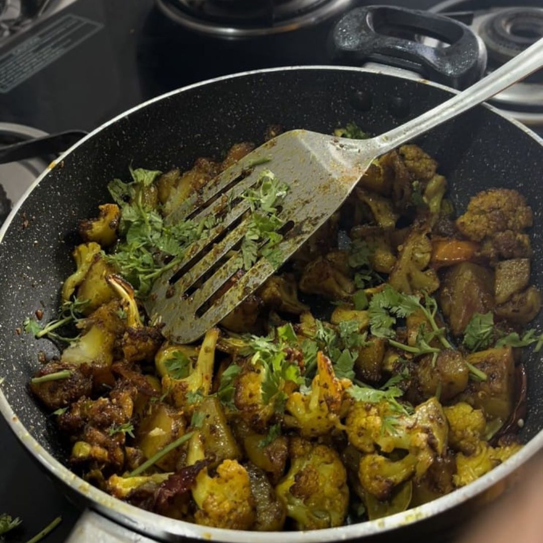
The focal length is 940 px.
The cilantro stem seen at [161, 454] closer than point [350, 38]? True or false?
true
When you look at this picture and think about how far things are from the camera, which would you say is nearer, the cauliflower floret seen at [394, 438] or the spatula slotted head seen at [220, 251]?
the cauliflower floret
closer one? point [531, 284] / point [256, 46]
point [531, 284]
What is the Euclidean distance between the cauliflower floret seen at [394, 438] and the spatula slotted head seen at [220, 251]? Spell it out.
twelve centimetres
